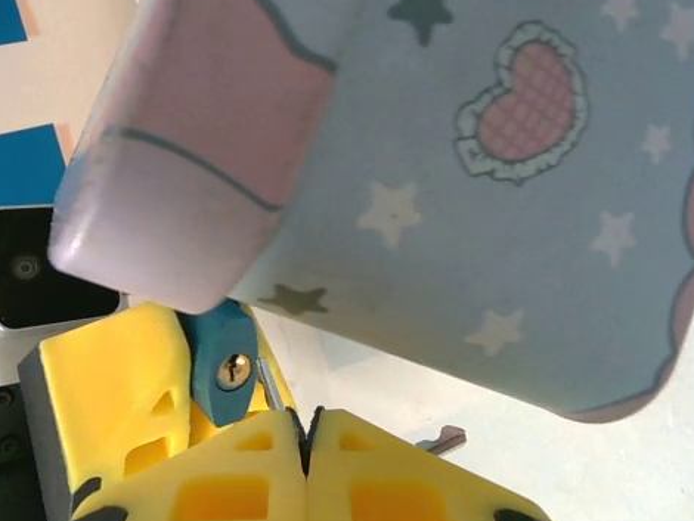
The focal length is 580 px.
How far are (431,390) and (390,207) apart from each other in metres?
0.236

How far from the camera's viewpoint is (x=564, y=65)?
69 mm

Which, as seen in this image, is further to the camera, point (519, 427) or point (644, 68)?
point (519, 427)

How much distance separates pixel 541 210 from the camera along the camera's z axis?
7.2 centimetres

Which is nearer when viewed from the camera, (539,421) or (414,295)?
(414,295)

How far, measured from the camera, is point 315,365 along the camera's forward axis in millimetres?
443

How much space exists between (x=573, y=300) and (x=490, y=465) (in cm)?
20.4

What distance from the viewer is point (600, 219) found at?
7.6 centimetres

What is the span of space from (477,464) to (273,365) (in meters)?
0.169

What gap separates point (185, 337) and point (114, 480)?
1.26 inches

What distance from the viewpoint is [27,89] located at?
664mm

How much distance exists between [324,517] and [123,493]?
23mm

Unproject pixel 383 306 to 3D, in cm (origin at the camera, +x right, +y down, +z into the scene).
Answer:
(0.4, 0.5, 7.1)

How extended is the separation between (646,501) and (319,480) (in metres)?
0.156

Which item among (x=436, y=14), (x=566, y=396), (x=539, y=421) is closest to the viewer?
(x=436, y=14)

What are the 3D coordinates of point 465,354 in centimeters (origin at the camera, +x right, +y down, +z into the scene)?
(1.6, 1.2, 7.8)

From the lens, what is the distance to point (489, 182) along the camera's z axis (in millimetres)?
68

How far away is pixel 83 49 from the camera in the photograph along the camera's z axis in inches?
27.26

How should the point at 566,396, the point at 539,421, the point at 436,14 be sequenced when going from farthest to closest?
the point at 539,421 > the point at 566,396 > the point at 436,14

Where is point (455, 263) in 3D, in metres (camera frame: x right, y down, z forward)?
(0.013, 0.000, 0.070)

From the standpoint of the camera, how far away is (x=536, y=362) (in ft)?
0.265

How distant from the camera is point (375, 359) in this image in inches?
13.26

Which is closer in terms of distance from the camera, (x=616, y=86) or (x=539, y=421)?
(x=616, y=86)
